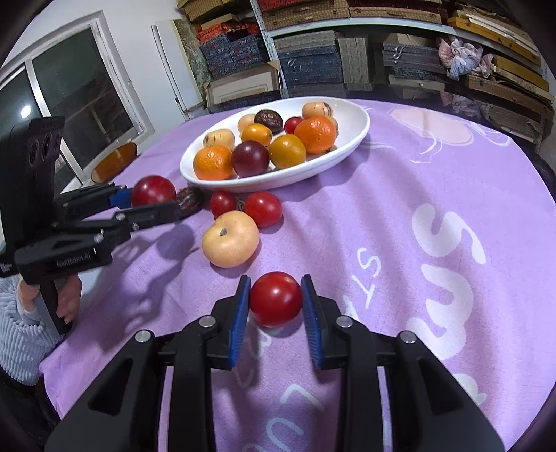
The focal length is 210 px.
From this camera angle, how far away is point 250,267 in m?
0.160

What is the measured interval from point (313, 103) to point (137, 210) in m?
0.252

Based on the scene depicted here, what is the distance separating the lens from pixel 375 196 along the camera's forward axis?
17.0 cm

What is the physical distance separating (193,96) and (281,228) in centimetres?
171.2

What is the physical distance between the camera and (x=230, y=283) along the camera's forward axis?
0.507ft

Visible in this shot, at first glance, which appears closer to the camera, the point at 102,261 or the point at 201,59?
the point at 102,261

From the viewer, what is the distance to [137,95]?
101.2cm

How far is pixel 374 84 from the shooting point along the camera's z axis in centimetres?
96.2

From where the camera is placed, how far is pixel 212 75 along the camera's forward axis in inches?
56.01

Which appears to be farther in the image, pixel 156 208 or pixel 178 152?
pixel 178 152

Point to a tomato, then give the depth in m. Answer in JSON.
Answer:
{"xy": [275, 299], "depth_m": 0.104}

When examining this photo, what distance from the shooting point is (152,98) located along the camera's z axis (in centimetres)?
110.9

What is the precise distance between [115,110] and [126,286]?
5.036ft

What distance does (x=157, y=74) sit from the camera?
1047 mm

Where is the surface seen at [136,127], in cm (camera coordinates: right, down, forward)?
(-98.7, -71.8, 115.9)

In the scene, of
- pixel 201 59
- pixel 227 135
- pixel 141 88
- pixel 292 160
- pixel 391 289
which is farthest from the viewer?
pixel 201 59

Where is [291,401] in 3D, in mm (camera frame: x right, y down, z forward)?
(9, 96, 89)

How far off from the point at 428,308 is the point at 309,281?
79 mm
